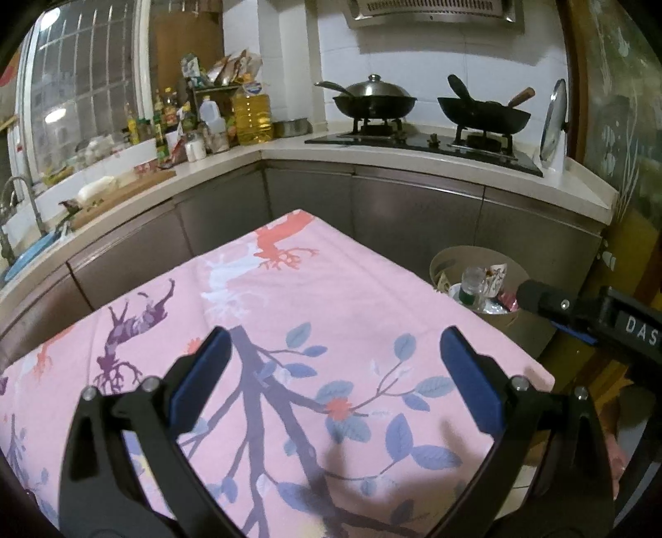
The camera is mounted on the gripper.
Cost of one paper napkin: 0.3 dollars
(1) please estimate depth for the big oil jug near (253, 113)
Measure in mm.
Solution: ~948 mm
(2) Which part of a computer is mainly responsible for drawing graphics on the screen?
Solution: The graphics card (GPU)
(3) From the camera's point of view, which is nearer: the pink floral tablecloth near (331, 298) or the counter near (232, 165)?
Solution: the pink floral tablecloth
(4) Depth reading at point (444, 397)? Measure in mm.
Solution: ~234 mm
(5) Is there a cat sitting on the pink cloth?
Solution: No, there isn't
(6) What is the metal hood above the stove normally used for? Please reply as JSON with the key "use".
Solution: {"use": "drawing away smoke and steam from cooking"}
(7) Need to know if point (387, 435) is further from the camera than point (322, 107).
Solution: no
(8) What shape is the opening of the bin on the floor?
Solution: Round
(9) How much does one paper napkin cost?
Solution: One paper napkin costs 0.3 dollars.
